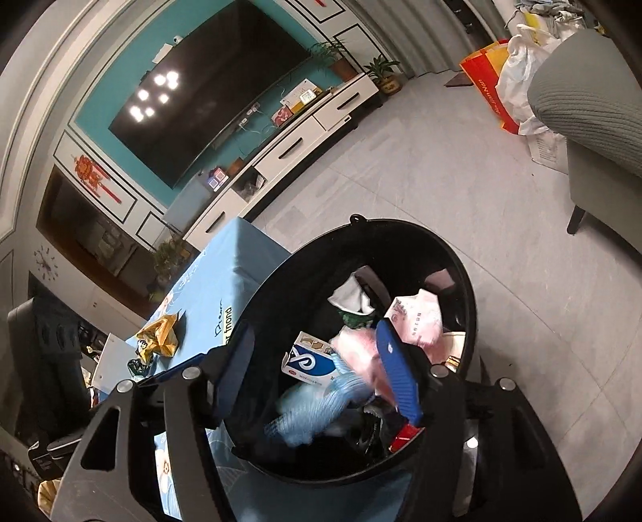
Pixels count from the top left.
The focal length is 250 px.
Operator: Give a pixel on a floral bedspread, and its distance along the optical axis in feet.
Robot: not in frame
Operator: How far is the spot at pixel (256, 105) from where the picture was taken?
Robot: 5.9 ft
Operator: Camera distance of the yellow wrapper at (159, 335)?
Robot: 1.2 ft
